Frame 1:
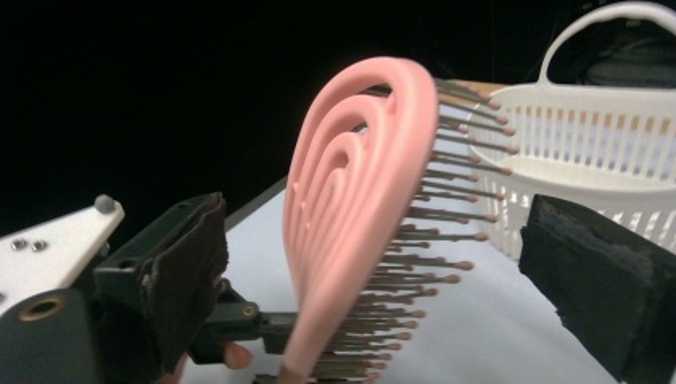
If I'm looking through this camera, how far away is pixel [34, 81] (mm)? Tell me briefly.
Roughly 797 mm from the viewpoint.
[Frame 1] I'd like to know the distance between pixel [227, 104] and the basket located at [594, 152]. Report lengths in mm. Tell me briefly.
Roughly 1078 mm in a straight line.
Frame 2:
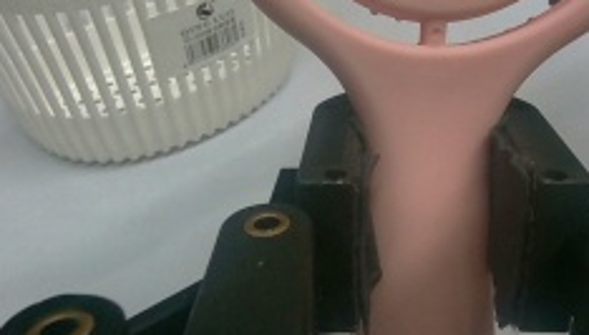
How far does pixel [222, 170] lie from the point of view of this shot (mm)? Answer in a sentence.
The depth is 265 mm.
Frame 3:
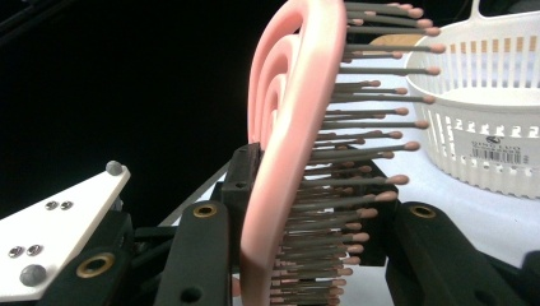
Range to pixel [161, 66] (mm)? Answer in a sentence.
Pixel [161, 66] sits about 1027 mm away.
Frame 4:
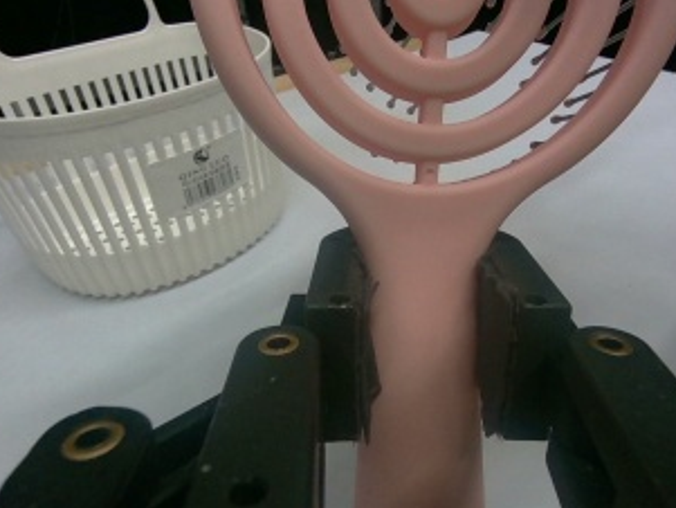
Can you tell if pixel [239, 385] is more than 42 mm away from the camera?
yep
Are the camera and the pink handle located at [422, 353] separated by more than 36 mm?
yep
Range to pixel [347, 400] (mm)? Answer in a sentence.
The camera is 78 mm from pixel [347, 400].
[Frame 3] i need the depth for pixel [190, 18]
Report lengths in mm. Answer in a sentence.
It's about 1039 mm away.
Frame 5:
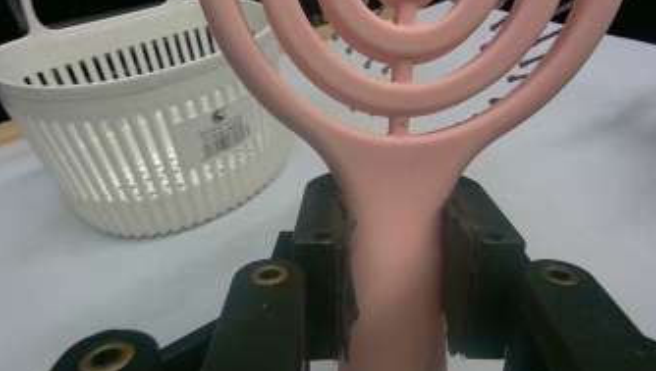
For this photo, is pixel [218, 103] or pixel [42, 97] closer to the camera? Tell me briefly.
Should be pixel [42, 97].
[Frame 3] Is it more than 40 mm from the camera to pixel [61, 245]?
yep
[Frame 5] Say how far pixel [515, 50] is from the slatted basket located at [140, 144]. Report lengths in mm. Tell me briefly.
About 198 mm apart.
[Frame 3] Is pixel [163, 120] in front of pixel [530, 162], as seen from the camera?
nope
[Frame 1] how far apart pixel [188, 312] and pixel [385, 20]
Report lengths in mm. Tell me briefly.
Roughly 1566 mm.
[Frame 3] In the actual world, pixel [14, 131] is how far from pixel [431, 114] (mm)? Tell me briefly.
approx 1030 mm
